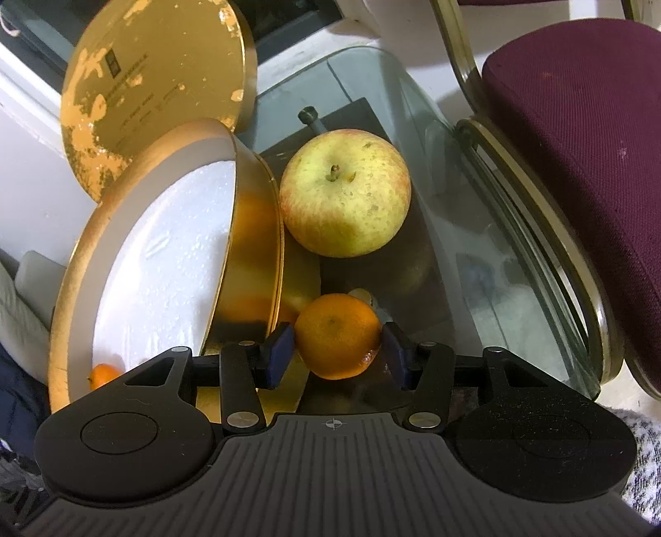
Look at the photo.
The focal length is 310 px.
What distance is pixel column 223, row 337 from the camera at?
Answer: The camera's distance to pixel column 223, row 337 comes out to 12.6 cm.
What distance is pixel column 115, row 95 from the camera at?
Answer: The camera's distance to pixel column 115, row 95 comes out to 29.4 cm.
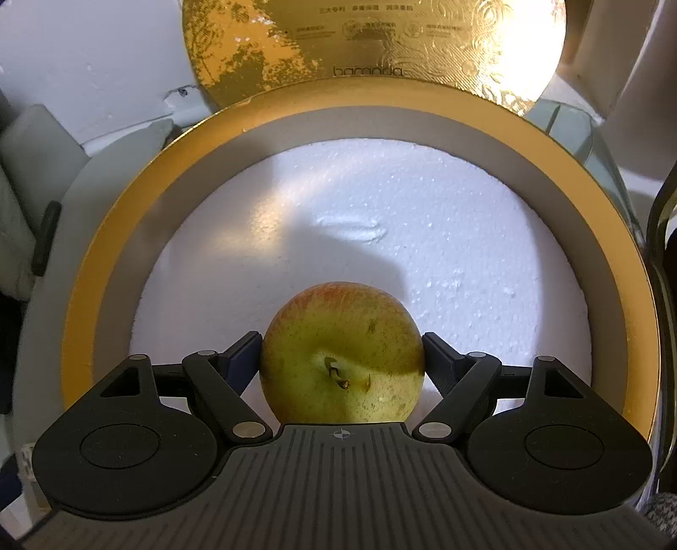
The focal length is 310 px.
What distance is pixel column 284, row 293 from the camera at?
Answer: The camera's distance to pixel column 284, row 293 comes out to 20.8 cm.
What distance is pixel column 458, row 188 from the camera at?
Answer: The camera's distance to pixel column 458, row 188 comes out to 22.2 cm.
